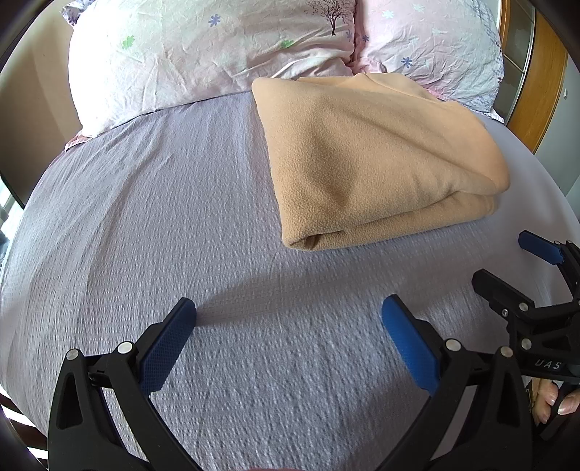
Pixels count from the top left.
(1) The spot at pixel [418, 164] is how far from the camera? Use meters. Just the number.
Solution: 0.121
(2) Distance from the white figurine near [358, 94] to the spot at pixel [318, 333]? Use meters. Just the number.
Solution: Not in this picture.
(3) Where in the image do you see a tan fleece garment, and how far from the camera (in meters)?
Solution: [373, 159], 0.124 m
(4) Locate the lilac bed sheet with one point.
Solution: [145, 225]
